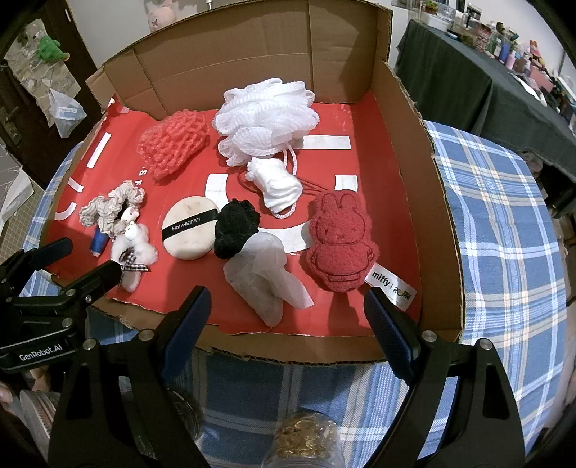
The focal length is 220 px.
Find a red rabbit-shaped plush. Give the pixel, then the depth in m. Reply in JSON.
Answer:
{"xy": [340, 241], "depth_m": 0.132}

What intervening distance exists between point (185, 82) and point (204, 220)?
0.648 feet

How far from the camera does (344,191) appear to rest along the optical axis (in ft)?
0.513

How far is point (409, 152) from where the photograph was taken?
130 mm

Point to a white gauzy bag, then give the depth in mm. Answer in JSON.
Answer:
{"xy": [266, 281], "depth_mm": 135}

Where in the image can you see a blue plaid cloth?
(504, 215)

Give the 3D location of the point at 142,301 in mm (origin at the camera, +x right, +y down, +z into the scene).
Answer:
(-118, 59, 147)

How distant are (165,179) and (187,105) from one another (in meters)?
0.125

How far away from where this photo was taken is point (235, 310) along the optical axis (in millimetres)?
147

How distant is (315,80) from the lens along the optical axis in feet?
0.694

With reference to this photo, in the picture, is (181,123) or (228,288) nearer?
(228,288)

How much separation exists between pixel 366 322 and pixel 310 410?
7.5cm

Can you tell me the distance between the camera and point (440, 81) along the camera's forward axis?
49.4cm

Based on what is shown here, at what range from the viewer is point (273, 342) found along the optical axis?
0.118 meters

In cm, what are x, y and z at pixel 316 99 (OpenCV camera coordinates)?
(3.7, -15.7, 23.5)

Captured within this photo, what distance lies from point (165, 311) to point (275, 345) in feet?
0.302

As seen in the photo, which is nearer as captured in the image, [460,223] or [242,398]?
[242,398]

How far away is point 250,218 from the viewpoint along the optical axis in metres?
0.150

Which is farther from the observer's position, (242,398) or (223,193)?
(223,193)

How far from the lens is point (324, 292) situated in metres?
0.148
